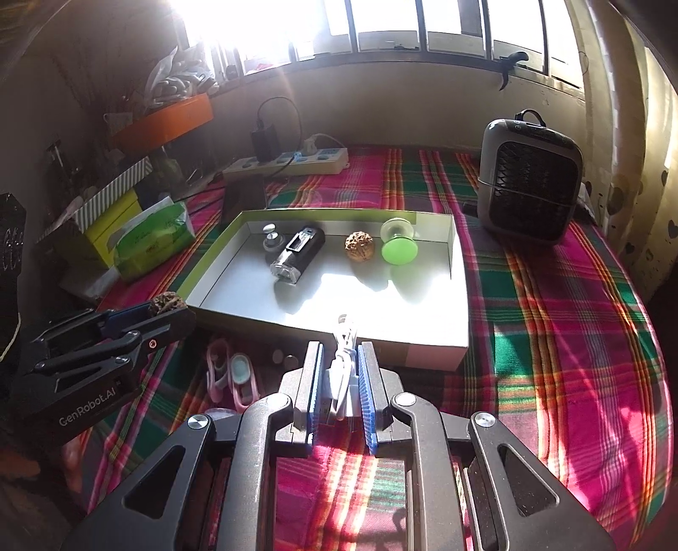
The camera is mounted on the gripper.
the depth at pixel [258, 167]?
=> 436 mm
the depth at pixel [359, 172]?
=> 404 mm
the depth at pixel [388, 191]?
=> 344 mm
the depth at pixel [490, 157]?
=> 202 mm
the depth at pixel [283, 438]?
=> 65 mm
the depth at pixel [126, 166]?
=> 416 mm
